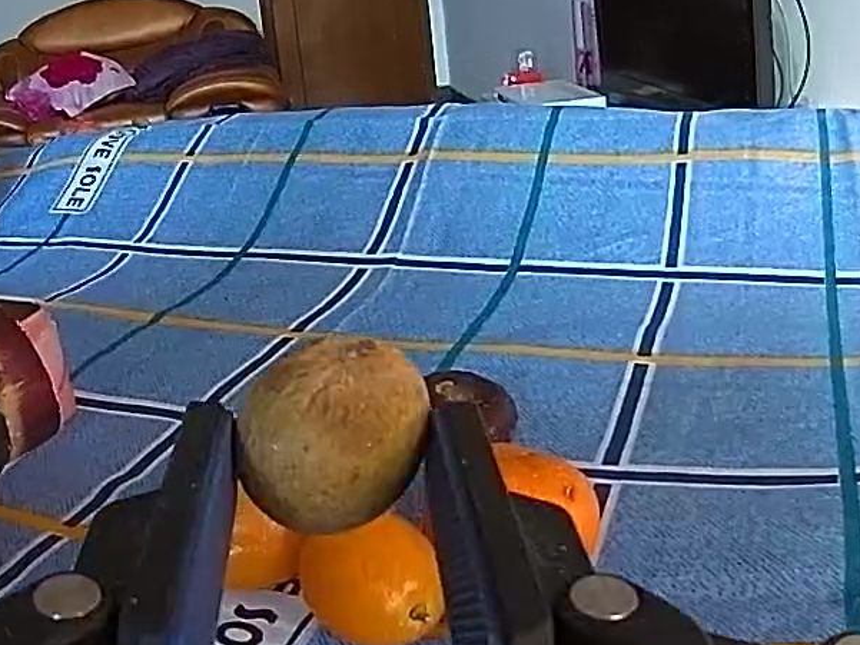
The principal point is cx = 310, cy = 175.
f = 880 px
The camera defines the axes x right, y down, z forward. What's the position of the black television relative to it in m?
0.773, -0.420, 1.753
